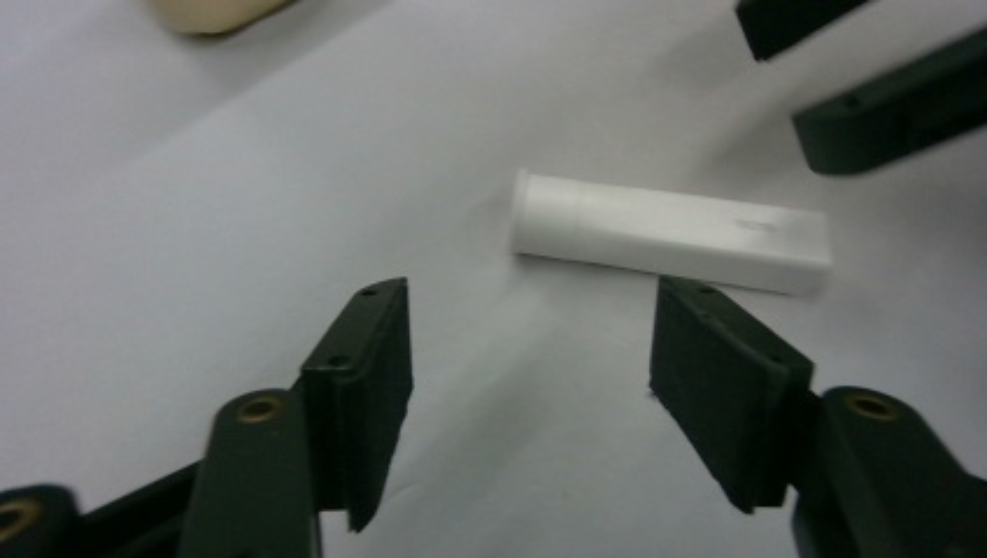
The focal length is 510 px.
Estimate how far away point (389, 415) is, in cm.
8.2
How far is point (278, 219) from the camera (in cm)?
17.3
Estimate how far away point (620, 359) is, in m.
0.15
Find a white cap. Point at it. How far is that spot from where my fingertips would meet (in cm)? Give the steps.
Where the fingertips would meet: pixel (538, 308), depth ≈ 11.2 cm
White cap: pixel (671, 233), depth ≈ 14.0 cm
Forward = object depth - fingertip depth = 14.0 - 11.2 = 2.8 cm
Right of the fingertips ≈ 4.0 cm
Down from the fingertips ≈ -1.9 cm
Distance = √(forward² + right² + down²) = √(2.8² + 4.0² + (-1.9)²) = 5.2 cm
